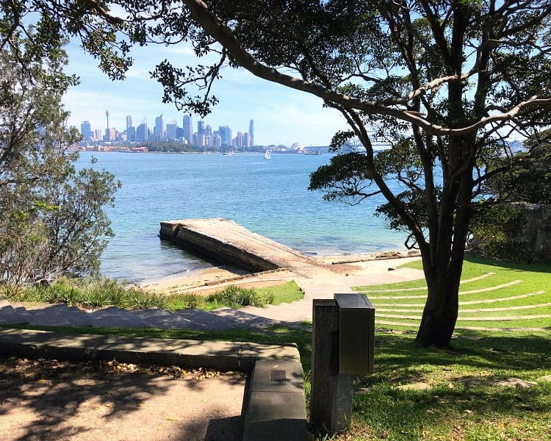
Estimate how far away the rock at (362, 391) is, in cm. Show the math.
Endpoints: (353, 391), (371, 390)
Physical size ≈ 16.4 cm
Size in pixels = √((371 − 353)² + (391 − 390)²) = 18 px
Focal length ≈ 480 px
Distance from the camera = focal length × physical size / size in pixels = 480 × 16.4 / 18 = 437.3 cm
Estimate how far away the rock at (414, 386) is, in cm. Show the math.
Endpoints: (397, 386), (430, 386)
Physical size ≈ 32.4 cm
Size in pixels = 430 − 397 = 33 px
Distance from the camera = focal length × physical size / size in pixels = 480 × 32.4 / 33 = 471.3 cm
